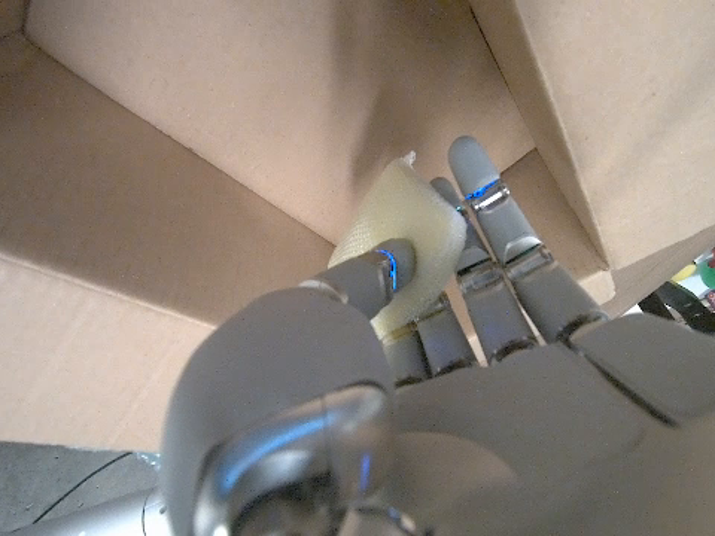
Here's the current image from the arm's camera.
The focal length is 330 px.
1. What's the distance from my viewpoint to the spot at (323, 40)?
220 mm
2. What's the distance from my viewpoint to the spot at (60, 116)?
207 mm
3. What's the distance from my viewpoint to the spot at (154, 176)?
234 mm
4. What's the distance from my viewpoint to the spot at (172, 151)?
255 mm
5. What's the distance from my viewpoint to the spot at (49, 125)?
199 mm
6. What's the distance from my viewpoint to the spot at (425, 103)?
252 mm
